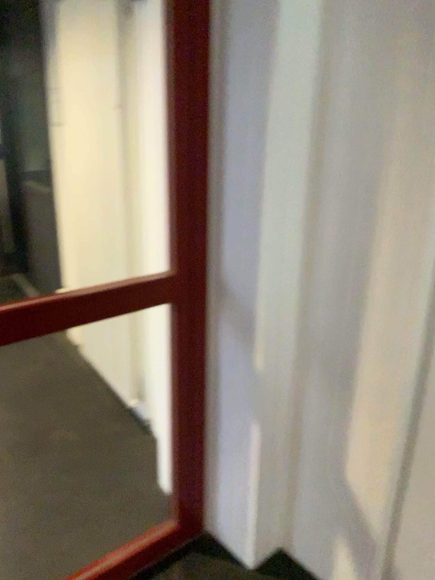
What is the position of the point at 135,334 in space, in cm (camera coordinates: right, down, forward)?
(-39, 21, 234)

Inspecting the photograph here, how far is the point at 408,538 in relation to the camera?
1451 millimetres

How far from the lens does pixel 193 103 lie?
57.2 inches

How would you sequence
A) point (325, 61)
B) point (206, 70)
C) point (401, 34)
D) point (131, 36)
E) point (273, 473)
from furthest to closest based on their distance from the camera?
1. point (131, 36)
2. point (273, 473)
3. point (206, 70)
4. point (325, 61)
5. point (401, 34)

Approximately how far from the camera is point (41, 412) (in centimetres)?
277

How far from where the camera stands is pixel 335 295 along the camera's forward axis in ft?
4.77

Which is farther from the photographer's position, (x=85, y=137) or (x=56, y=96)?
(x=56, y=96)

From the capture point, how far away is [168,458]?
1819mm

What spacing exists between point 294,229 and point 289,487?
3.12 ft

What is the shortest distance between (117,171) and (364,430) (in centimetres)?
149

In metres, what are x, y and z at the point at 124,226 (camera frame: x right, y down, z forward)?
(-0.43, -0.29, 2.27)

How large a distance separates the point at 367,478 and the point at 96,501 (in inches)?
47.8

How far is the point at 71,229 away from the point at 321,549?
1.99 m

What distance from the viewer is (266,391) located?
5.48 feet

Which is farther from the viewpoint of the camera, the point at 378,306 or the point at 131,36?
the point at 131,36

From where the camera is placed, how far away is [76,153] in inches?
99.2

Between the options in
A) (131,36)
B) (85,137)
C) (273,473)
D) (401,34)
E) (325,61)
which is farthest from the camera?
(85,137)

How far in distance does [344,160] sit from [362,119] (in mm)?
116

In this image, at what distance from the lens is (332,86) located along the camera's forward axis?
4.34 feet

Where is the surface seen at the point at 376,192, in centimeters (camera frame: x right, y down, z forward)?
(41, -25, 129)

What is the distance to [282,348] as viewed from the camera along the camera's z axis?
5.38 feet

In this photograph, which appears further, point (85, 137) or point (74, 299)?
point (85, 137)

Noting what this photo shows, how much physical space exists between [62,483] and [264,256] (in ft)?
4.91
